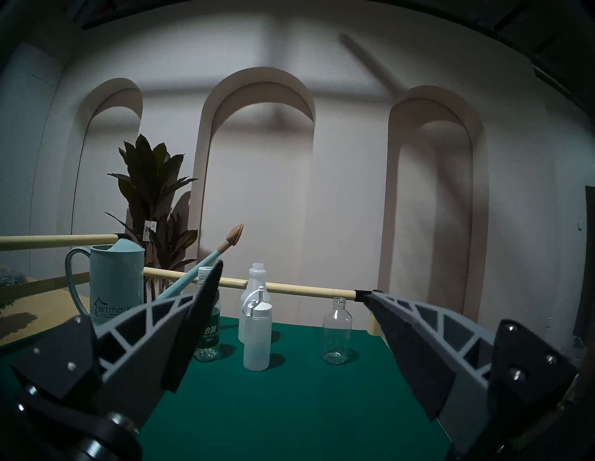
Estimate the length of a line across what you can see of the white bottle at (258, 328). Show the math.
Real size ≈ 5.0 cm
Opposite edges: (245, 328), (271, 328)
Size in pixels = 271 - 245 = 26 px
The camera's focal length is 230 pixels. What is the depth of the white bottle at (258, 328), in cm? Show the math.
Distance = focal length × real size / size in pixels = 230 × 5.0 / 26 = 44.2 cm
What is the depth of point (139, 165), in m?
1.193
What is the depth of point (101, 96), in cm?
166.1
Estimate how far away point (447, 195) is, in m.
1.635
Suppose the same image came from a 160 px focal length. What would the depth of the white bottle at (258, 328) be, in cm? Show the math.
Distance = focal length × real size / size in pixels = 160 × 5.0 / 26 = 30.8 cm
